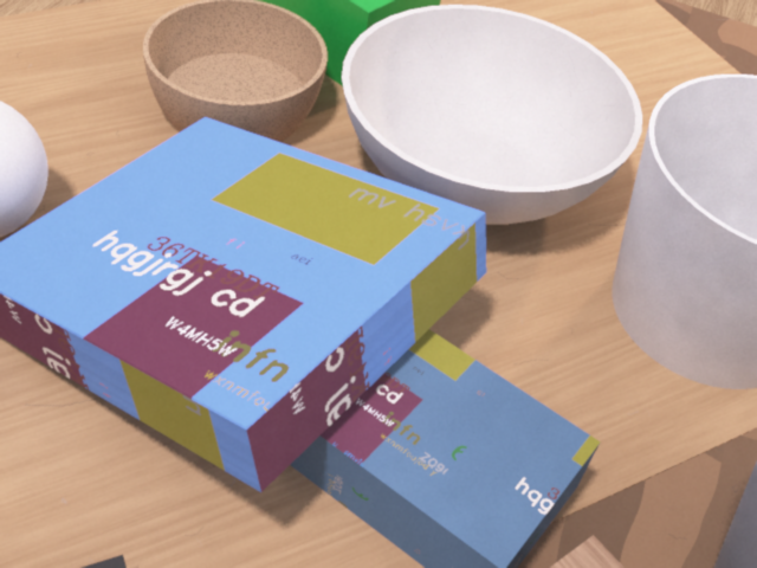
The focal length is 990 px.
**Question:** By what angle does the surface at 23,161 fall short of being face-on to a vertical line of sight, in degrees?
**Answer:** 62°.

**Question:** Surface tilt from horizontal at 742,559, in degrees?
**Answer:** 81°.

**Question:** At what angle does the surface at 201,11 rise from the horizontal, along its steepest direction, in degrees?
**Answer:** 86°.

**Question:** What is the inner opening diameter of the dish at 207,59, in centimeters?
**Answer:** 7.8 centimeters.

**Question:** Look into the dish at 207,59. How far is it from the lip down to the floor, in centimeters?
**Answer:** 2.6 centimeters.

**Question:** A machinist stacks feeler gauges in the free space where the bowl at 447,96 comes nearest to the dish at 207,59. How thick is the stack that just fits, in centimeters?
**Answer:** 1.5 centimeters.

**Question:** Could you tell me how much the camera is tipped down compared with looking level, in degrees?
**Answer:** 47°.

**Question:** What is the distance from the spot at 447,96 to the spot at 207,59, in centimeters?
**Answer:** 11.9 centimeters.

